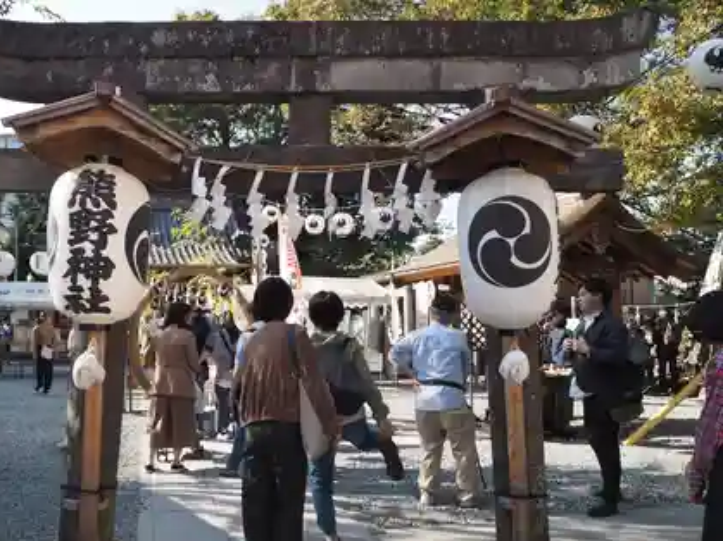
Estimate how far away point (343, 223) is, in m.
7.402
